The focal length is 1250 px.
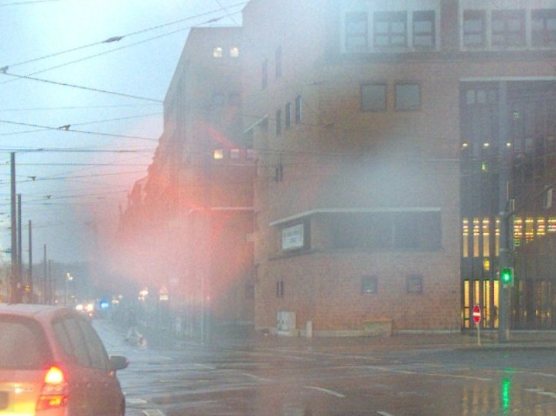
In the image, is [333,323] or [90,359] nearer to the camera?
[90,359]

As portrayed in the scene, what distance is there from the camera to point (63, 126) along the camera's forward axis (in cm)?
956

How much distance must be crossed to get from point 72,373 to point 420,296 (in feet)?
189

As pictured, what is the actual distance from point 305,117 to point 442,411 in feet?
56.4

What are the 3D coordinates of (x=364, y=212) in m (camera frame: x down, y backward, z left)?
(0.22, -67.31, -4.66)

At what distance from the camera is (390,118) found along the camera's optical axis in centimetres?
6699

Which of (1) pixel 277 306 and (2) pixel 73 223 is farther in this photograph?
(1) pixel 277 306

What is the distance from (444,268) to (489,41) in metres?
11.8

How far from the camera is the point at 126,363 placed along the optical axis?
9508mm

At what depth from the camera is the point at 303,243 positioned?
70.7m

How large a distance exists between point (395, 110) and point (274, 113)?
1225cm

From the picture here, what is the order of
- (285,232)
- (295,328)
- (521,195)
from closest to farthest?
(521,195), (295,328), (285,232)

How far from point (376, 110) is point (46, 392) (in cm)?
5841

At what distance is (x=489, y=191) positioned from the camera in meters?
66.3

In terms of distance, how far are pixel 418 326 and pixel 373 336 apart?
8.09ft

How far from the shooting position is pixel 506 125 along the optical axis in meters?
58.5

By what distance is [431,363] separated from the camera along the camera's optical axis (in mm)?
32750

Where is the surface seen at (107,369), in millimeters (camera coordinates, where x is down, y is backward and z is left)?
(1169, -9501, 1295)

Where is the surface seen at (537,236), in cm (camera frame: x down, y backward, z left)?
(138, -6452, -1347)

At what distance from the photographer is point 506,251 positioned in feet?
191

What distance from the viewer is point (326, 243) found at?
68.3m

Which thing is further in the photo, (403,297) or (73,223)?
(403,297)

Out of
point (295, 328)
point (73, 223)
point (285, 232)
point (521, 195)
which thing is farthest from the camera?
point (285, 232)
